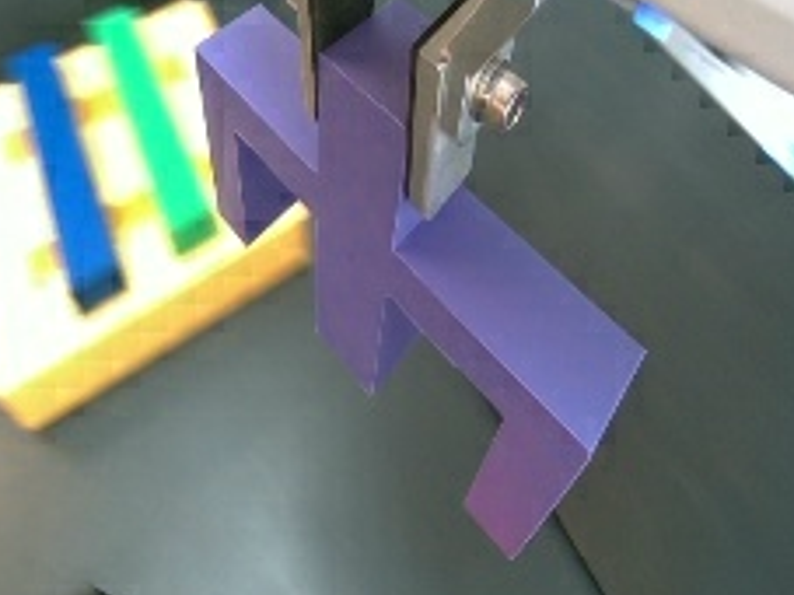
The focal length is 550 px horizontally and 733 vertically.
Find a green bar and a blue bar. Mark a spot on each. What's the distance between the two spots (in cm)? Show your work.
Green bar: pixel (155, 110), depth ≈ 43.4 cm
Blue bar: pixel (57, 152), depth ≈ 40.9 cm
Difference across the image ≈ 7.1 cm
Depth difference = 43.4 − 40.9 = 2.5 cm
Distance = √(difference across the image² + depth difference²) = √(7.1² + 2.5²) = 7.5 cm
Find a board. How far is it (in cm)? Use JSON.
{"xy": [71, 292], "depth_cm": 36.3}
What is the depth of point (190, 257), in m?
0.404
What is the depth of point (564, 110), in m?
0.380
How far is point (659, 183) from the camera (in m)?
0.339
